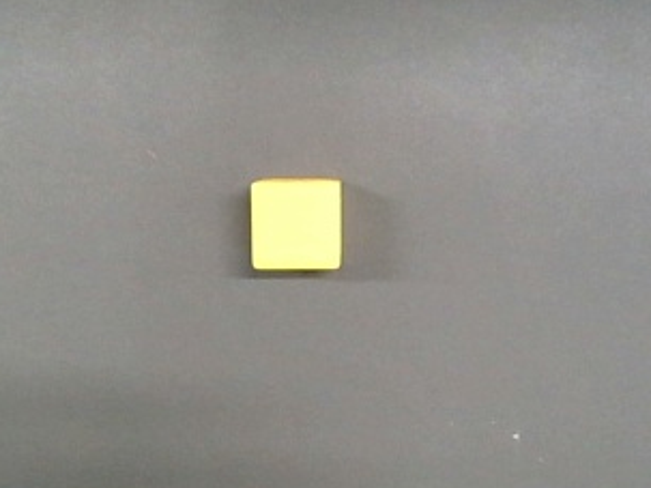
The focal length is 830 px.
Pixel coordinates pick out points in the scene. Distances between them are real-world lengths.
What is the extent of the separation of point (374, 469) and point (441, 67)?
256mm

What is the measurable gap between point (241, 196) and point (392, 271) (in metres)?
0.104

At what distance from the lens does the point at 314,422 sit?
0.530 m

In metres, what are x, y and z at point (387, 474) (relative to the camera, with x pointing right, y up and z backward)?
(0.040, -0.148, -0.532)

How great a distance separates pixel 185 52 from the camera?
510 mm

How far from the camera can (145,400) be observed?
530mm

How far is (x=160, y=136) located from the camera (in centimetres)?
51.5

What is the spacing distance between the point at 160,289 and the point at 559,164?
0.259m

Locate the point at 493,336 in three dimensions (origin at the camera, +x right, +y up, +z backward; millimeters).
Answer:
(105, -58, -522)

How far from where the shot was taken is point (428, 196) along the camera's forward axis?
1.690 ft

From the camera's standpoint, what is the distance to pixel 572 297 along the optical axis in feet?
1.704

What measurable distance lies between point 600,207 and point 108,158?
1.002 ft

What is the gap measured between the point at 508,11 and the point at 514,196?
0.363 feet

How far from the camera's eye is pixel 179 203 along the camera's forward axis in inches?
20.41

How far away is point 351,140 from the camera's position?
0.513 meters

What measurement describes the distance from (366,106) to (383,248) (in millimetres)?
87

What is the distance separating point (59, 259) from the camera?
1.716 feet

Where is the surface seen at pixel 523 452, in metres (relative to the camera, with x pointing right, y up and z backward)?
(0.126, -0.134, -0.529)
